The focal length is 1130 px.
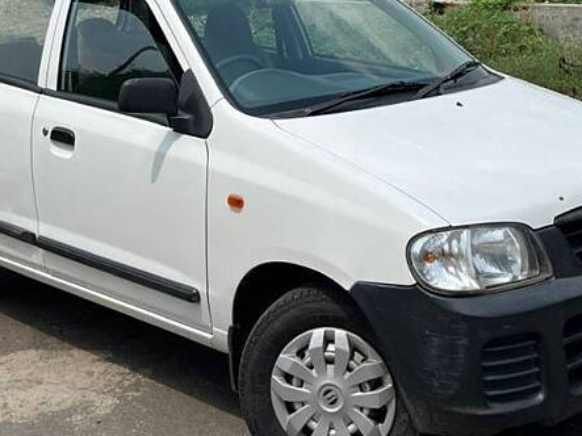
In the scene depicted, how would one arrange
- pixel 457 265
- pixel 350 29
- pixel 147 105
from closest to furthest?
pixel 457 265 → pixel 147 105 → pixel 350 29

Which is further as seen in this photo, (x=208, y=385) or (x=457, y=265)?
(x=208, y=385)

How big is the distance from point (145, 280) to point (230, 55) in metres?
0.94

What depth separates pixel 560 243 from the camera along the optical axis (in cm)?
360

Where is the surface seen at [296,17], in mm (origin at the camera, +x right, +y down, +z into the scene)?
(23, -874, 4904)

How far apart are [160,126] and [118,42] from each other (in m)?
0.59

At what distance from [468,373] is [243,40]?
5.78 ft

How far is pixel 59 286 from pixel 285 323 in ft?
5.02

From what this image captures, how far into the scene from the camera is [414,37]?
5069 mm

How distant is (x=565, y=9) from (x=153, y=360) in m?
8.48

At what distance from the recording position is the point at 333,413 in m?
3.82

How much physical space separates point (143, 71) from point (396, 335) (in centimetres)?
171

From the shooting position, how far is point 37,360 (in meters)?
5.25

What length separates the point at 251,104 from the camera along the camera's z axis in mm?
4187

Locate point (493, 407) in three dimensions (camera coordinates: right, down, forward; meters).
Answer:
(0.63, 0.59, 3.52)

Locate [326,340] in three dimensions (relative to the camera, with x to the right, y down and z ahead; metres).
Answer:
(0.12, 0.41, 3.79)

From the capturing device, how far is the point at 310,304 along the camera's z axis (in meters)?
3.81

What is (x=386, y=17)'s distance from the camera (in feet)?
16.9

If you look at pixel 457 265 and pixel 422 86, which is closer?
pixel 457 265

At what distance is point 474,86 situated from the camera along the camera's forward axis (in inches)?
185

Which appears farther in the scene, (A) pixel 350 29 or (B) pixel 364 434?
(A) pixel 350 29

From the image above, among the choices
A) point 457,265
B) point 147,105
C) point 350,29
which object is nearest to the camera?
point 457,265

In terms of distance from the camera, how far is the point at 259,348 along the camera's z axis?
3947mm
